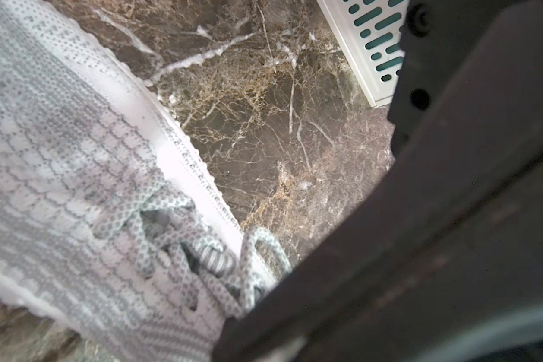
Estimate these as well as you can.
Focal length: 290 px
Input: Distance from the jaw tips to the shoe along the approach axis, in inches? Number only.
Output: 0.8
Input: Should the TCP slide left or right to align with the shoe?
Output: left
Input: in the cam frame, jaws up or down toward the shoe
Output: up
